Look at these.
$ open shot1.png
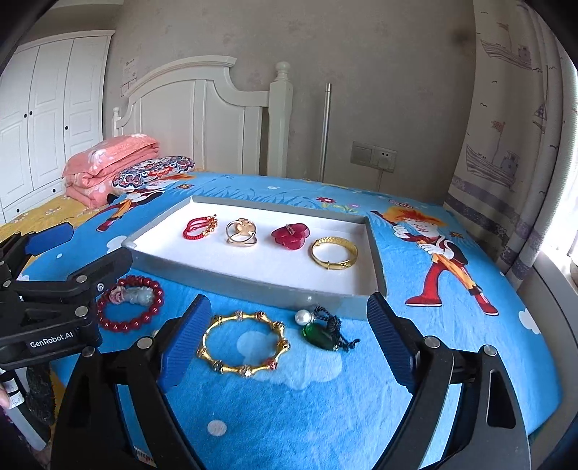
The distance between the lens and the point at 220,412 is 4.3in.
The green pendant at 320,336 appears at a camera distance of 6.5in.
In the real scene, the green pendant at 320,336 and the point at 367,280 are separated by 3.7in, point to point.
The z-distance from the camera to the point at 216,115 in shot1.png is 34.7in.
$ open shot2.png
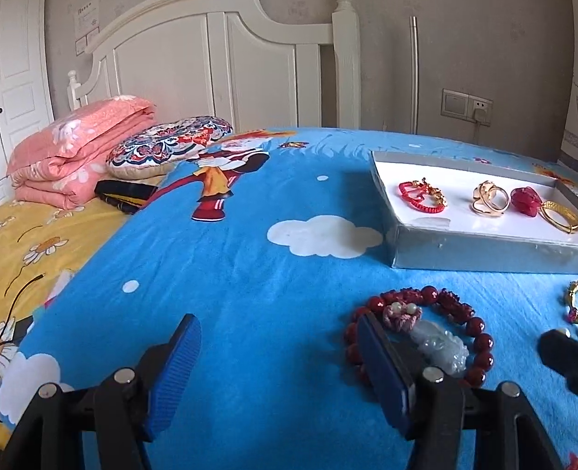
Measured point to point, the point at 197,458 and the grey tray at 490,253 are 8.2in apart.
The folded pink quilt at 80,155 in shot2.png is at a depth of 28.6in.
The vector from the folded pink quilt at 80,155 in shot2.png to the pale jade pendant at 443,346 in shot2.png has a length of 39.9in.
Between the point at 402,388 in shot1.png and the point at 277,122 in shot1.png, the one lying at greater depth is the point at 277,122 in shot1.png.
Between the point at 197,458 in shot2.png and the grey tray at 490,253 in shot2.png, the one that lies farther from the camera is the grey tray at 490,253 in shot2.png.
